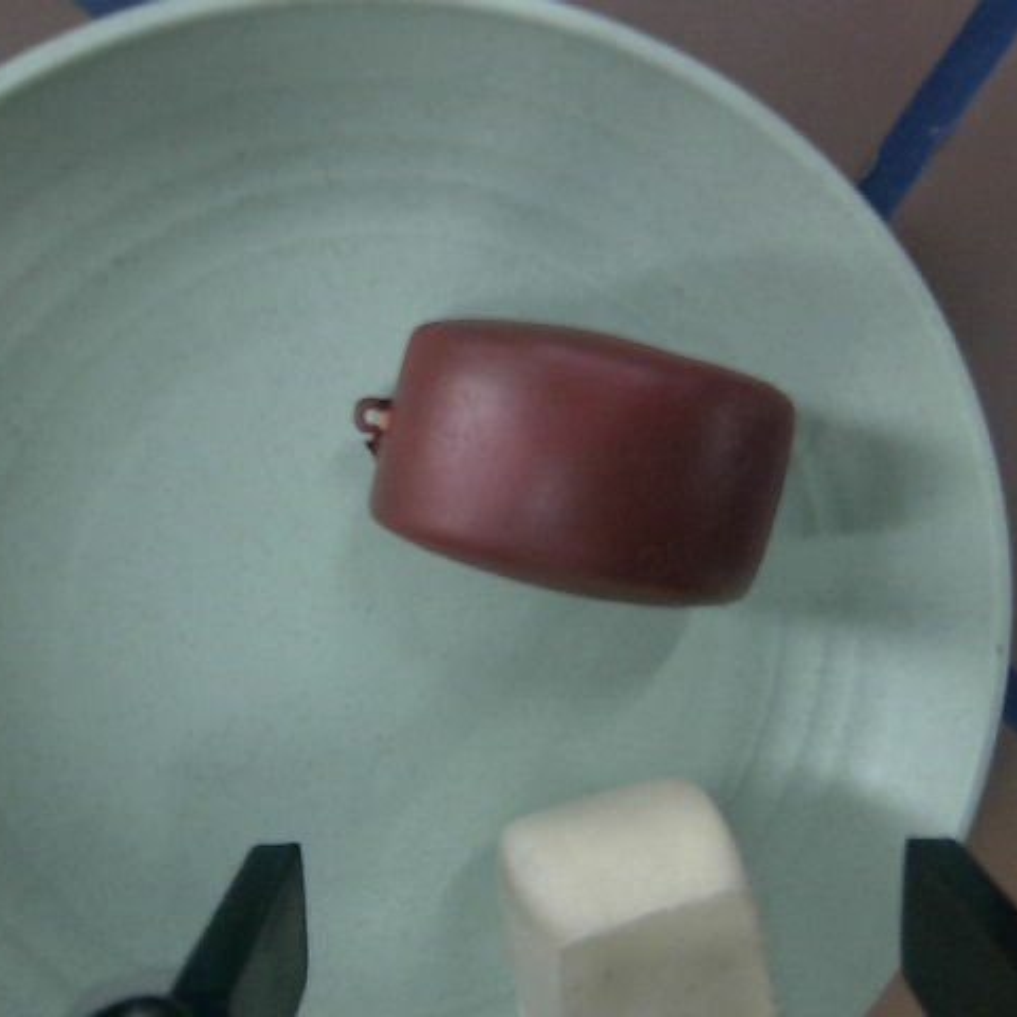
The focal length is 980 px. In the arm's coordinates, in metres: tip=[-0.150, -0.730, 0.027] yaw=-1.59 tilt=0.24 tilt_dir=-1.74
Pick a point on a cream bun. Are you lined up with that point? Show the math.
Cream bun: at (638, 899)
Going straight down, the gripper lands at: (596, 863)
Offset right in the image ≈ -0.001 m
Offset up in the image ≈ 0.006 m (as if seen from straight overhead; perspective puts the point's pixel below the landing spot)
Image right, in the arm's axes = (cos(yaw), sin(yaw)) = (cos(-1.59), sin(-1.59)) = (-0.019, -1.000)
Image up, in the arm's axes = (-sin(yaw), cos(yaw)) = (1.000, -0.019)
Move = offset right × image right + offset up × image up = -0.001 × (-0.019, -1.000) + 0.006 × (1.000, -0.019) = (0.006, 0.001) m
New position = tip + move = (-0.150, -0.730) + (0.006, 0.001) = (-0.144, -0.729) m
Length of the move = √(0.006² + 0.001²) = 0.006 m
Lined up (within 0.02 m)? 0.006 < 0.02, so yes
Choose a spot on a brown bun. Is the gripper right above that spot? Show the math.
Brown bun: at (579, 460)
Going straight down, the gripper lands at: (596, 863)
Offset right in the image ≈ -0.009 m
Offset up in the image ≈ 0.069 m
Image right, in the arm's axes = (cos(yaw), sin(yaw)) = (cos(-1.59), sin(-1.59)) = (-0.019, -1.000)
Image up, in the arm's axes = (-sin(yaw), cos(yaw)) = (1.000, -0.019)
Move = offset right × image right + offset up × image up = -0.009 × (-0.019, -1.000) + 0.069 × (1.000, -0.019) = (0.069, 0.008) m
New position = tip + move = (-0.150, -0.730) + (0.069, 0.008) = (-0.081, -0.722) m
Length of the move = √(0.069² + 0.008²) = 0.069 m
Lined up (within 0.02 m)? 0.069 ≥ 0.02, so no
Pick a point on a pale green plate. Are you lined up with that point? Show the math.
Pale green plate: at (73, 636)
Going straight down, the gripper lands at: (596, 863)
Offset right in the image ≈ -0.080 m
Offset up in the image ≈ 0.040 m
Image right, in the arm's axes = (cos(yaw), sin(yaw)) = (cos(-1.59), sin(-1.59)) = (-0.019, -1.000)
Image up, in the arm's axes = (-sin(yaw), cos(yaw)) = (1.000, -0.019)
Move = offset right × image right + offset up × image up = -0.080 × (-0.019, -1.000) + 0.040 × (1.000, -0.019) = (0.042, 0.079) m
New position = tip + move = (-0.150, -0.730) + (0.042, 0.079) = (-0.108, -0.651) m
Length of the move = √(0.042² + 0.079²) = 0.089 m
Lined up (within 0.02 m)? 0.089 ≥ 0.02, so no
